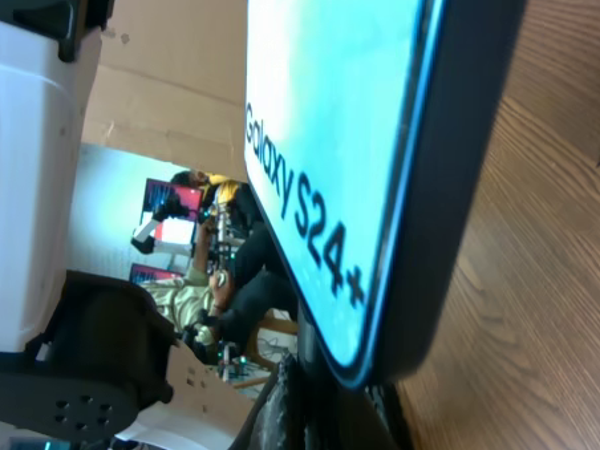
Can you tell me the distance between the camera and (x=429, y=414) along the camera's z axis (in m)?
0.477

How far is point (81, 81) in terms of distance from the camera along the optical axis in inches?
7.96

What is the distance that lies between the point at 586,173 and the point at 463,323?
19.4cm

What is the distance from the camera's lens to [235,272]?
203.8cm

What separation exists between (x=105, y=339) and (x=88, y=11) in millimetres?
190

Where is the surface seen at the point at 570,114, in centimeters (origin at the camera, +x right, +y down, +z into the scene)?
(24.5, -10.0, 37.3)

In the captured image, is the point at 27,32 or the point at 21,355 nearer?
the point at 27,32

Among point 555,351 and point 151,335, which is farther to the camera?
point 555,351

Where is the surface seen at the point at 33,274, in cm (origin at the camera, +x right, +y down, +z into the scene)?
(-14.0, 2.6, 23.5)

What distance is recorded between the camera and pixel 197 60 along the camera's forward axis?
0.727 m

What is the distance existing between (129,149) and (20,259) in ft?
1.998

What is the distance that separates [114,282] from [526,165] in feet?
1.257

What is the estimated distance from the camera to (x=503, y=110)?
0.460m

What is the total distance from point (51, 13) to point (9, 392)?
20.3 cm

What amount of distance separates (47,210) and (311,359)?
192 mm

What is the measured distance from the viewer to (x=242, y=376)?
1902 millimetres

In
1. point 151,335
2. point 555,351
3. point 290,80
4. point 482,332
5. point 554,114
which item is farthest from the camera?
point 482,332

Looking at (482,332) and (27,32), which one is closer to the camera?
(27,32)

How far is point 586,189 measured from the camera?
342 millimetres

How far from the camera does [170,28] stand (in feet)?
2.290

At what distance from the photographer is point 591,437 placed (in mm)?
296

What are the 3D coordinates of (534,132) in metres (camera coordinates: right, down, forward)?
(0.232, -0.092, 0.411)

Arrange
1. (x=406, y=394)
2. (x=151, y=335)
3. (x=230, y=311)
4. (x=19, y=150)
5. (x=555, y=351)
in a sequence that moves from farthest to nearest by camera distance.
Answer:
(x=230, y=311), (x=406, y=394), (x=555, y=351), (x=151, y=335), (x=19, y=150)
